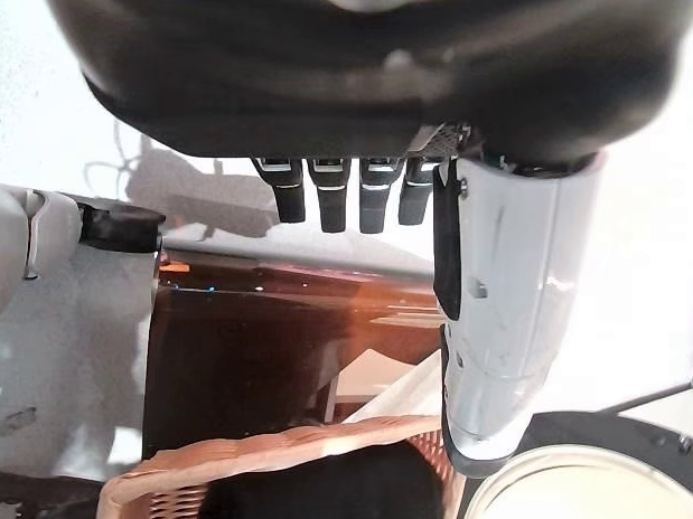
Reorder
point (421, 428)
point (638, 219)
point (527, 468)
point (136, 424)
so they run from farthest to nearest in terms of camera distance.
point (638, 219) → point (136, 424) → point (527, 468) → point (421, 428)

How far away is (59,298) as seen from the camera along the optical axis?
409 mm

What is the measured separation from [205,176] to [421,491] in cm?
42.4

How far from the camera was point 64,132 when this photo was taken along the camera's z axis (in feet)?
1.365

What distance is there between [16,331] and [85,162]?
0.650 feet

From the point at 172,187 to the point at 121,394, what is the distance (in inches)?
10.08

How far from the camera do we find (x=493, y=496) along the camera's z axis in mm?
321

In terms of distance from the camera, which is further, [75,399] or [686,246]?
[686,246]

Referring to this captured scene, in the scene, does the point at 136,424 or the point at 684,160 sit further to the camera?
the point at 684,160

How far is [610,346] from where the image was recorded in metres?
0.795

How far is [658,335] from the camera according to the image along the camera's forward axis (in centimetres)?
87.9

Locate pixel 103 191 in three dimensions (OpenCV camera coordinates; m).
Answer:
(-0.281, -0.079, 0.426)

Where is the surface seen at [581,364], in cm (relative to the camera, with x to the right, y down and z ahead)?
(49.8, 22.2, 75.8)

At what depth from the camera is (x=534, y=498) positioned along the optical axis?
307mm

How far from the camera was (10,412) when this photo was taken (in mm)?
401

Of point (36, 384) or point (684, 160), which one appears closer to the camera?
point (36, 384)

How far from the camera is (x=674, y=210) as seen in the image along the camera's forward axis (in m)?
0.872

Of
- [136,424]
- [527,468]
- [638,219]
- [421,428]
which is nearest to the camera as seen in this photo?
[421,428]

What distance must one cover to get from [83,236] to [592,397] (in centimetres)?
96.7

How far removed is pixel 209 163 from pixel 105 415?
0.327 m

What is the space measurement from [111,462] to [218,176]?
1.209ft

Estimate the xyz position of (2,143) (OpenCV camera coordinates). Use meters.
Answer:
(-0.369, -0.125, 0.395)

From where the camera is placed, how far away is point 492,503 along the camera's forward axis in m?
0.318
